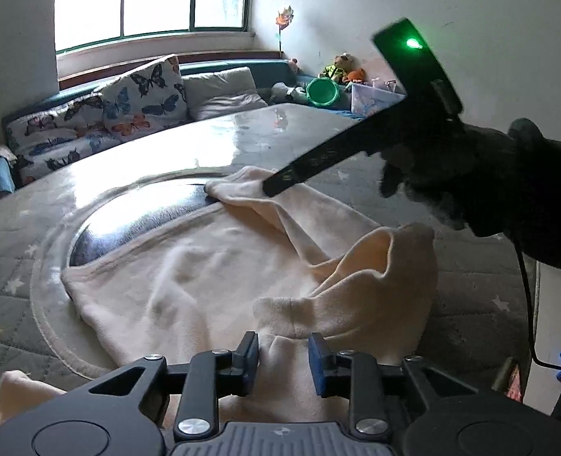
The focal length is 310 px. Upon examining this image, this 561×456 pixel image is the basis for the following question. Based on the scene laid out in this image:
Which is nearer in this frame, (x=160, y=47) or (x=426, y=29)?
(x=426, y=29)

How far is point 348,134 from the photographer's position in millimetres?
207

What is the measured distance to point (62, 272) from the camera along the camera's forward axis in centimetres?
23.9

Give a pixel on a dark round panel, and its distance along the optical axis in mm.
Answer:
(143, 219), 324 mm

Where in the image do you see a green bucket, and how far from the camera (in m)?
[322,91], 2.178 m

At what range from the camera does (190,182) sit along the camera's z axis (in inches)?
15.88

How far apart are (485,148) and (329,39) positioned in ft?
8.434

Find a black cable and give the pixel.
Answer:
(528, 297)

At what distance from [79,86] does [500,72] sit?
2697 mm

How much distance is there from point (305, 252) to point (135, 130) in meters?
1.678

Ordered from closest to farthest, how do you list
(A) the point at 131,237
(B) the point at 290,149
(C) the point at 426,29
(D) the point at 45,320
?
(D) the point at 45,320
(A) the point at 131,237
(B) the point at 290,149
(C) the point at 426,29

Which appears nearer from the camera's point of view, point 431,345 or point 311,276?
point 431,345

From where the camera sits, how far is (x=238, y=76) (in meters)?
2.004

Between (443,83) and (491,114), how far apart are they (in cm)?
202.0

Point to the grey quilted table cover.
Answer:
(3, 272)

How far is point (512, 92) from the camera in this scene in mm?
1388

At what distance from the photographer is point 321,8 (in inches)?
83.22

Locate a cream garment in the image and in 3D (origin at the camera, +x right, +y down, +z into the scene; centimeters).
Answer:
(199, 280), at (-6.9, 4.4, 25.0)

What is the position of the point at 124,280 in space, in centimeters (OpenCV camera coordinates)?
(-14.0, 4.4, 24.4)

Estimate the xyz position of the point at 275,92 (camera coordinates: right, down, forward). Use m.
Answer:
(-0.039, -1.076, 2.241)

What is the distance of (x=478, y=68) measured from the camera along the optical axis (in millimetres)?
1497

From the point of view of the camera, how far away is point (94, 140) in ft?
4.484
